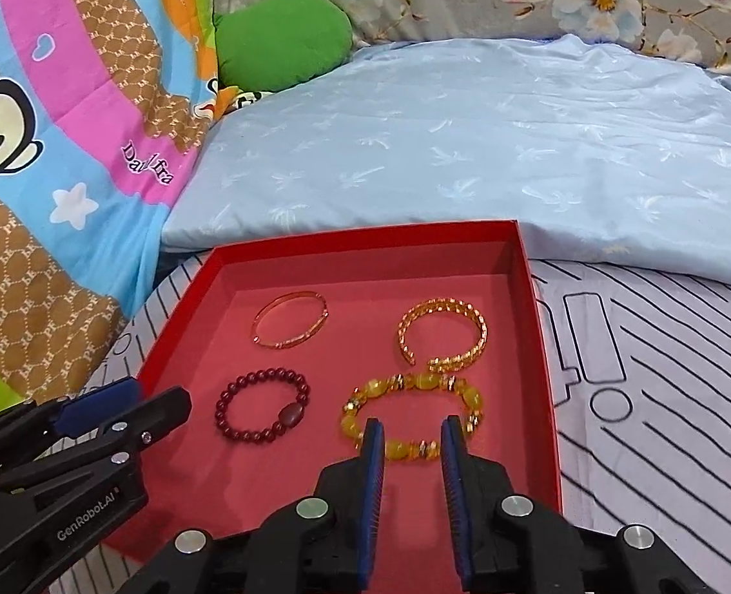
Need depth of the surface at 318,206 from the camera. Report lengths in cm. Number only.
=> 34.8
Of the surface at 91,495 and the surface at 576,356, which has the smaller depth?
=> surface at 91,495
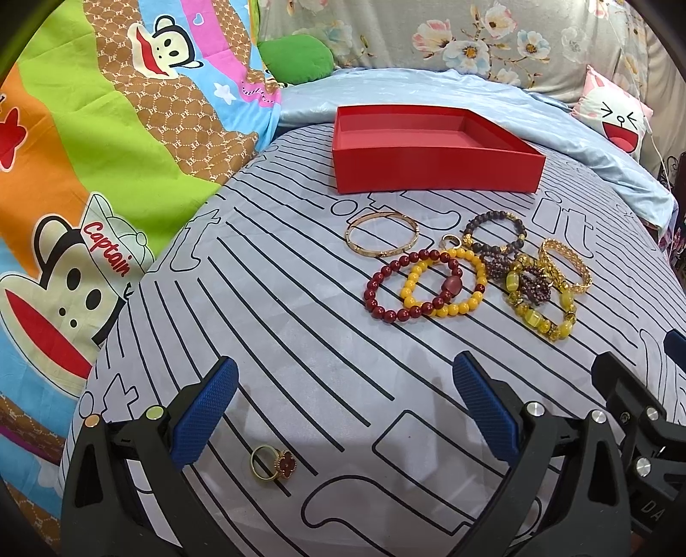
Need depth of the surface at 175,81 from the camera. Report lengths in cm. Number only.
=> 28.5
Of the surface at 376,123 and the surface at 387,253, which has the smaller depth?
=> surface at 387,253
